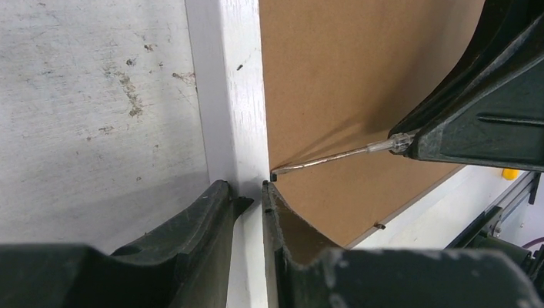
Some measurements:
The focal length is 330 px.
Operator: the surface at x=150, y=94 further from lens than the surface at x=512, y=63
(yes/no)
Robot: no
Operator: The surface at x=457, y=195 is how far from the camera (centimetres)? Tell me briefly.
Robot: 40.5 centimetres, roughly.
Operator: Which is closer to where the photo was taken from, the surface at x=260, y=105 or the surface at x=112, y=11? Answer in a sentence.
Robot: The surface at x=112, y=11 sits closer.
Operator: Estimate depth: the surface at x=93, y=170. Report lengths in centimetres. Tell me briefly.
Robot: Roughly 12.5 centimetres.
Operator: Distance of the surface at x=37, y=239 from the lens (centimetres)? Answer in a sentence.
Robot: It's 11.8 centimetres away.
